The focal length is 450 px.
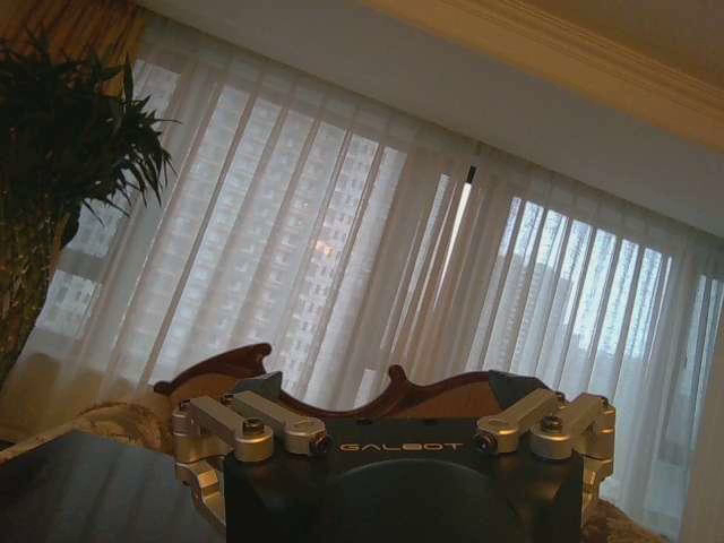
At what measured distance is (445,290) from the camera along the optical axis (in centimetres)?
256.5

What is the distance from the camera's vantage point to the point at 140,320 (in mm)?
2262

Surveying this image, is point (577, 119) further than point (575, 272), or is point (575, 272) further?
point (575, 272)

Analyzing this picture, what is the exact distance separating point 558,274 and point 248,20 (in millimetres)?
2178

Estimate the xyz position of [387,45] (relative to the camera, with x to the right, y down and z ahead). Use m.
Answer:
(0.097, -0.982, 1.890)

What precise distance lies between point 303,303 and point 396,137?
1.102m

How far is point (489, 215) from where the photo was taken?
8.755 feet

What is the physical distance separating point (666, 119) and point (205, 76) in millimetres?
2261

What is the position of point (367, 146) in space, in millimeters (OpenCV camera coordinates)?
(15, -745, 2557)

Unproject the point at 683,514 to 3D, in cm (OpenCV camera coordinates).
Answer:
(151.5, 113.2, 209.6)

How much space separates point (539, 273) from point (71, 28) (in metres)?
2.827

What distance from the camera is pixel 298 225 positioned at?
2445mm

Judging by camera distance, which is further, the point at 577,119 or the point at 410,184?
the point at 410,184

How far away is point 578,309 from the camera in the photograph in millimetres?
2690

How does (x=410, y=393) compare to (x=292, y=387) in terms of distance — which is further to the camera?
(x=292, y=387)

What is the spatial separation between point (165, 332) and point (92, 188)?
2.874 ft

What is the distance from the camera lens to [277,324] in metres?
2.374

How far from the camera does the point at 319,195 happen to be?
2482 millimetres

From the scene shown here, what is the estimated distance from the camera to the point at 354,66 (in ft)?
6.976

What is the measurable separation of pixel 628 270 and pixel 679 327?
0.492m

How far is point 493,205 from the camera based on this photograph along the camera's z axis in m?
2.680
